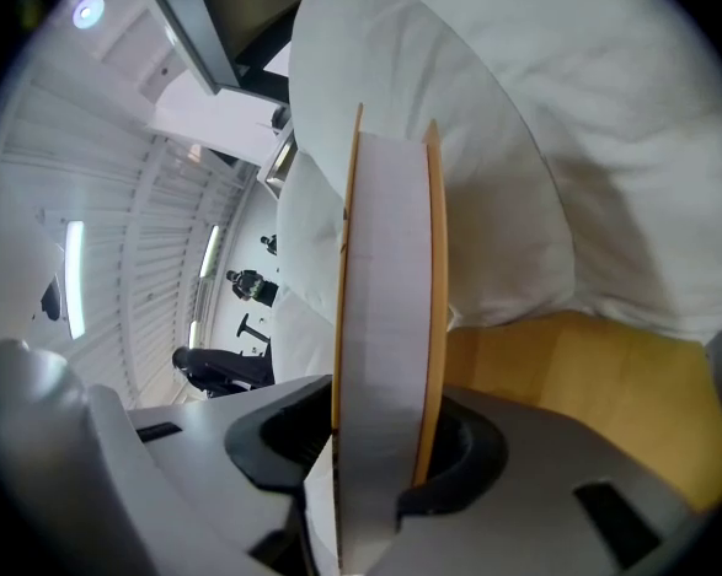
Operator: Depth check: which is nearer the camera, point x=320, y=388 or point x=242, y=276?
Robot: point x=320, y=388
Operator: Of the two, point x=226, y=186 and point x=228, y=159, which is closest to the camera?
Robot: point x=228, y=159
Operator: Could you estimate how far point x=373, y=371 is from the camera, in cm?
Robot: 7.2
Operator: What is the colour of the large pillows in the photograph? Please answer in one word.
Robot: White
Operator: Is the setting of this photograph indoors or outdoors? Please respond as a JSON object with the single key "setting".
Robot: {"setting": "indoors"}
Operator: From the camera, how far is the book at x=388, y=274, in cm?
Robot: 7.4
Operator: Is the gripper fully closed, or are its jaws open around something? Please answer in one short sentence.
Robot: The gripper's jaws are held apart around an object.
